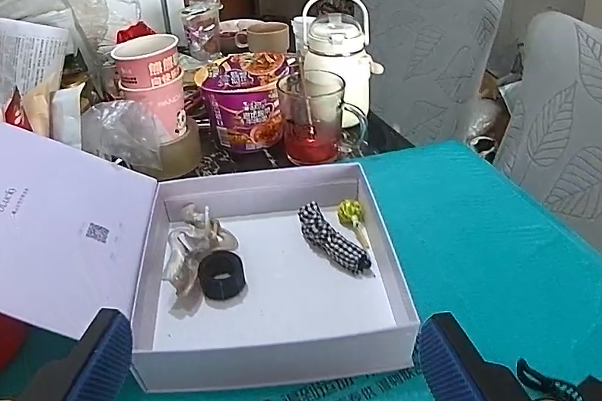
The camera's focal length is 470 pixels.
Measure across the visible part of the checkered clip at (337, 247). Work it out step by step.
Physical size: about 9.1 cm
Endpoints: (299, 209), (362, 272)
Size in pixels = sqrt((362 - 299)^2 + (272 - 209)^2) = 89 px
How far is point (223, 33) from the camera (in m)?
1.01
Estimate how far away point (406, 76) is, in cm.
91.5
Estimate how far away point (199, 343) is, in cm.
38.9
